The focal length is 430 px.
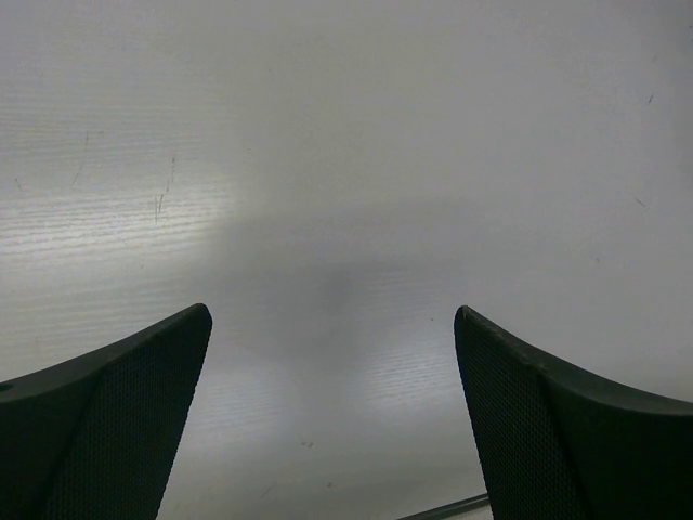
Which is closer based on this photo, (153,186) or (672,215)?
(153,186)

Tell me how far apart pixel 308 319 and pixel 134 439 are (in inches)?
8.78

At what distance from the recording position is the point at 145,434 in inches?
4.04

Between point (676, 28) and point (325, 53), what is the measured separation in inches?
13.52

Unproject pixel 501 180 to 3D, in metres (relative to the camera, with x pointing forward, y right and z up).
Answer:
(0.356, 0.130, 0.070)

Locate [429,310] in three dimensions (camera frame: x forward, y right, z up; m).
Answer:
(0.346, 0.067, -0.038)

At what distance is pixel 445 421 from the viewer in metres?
0.36

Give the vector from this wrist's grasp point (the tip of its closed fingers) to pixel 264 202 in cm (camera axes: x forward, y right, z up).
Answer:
(15.5, -5.2, 6.1)

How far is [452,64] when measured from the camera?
336 millimetres

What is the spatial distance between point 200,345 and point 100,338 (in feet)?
0.60

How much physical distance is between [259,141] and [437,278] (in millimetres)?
174

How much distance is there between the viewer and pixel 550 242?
0.37 metres

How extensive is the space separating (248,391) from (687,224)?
44.4 centimetres

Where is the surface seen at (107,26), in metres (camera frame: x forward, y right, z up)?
(0.270, -0.154, 0.153)

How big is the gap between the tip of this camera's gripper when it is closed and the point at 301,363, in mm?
183

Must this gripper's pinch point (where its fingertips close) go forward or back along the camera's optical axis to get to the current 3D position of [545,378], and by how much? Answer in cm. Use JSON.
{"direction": "back", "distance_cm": 6.5}

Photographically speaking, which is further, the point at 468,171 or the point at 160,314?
the point at 468,171

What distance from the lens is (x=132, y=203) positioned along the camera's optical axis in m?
0.28

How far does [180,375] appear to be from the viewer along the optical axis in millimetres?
123

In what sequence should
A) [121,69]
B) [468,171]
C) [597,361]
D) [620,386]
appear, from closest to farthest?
[620,386] < [121,69] < [468,171] < [597,361]

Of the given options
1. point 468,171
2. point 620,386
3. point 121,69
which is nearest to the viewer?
point 620,386

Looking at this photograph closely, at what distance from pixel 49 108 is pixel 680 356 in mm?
585

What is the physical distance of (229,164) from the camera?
296mm

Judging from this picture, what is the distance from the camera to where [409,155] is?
1.090ft

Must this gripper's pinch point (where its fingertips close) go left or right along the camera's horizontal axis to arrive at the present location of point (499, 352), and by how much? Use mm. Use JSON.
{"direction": "right", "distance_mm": 44}

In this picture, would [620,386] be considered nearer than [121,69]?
Yes

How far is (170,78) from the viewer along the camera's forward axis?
283 millimetres
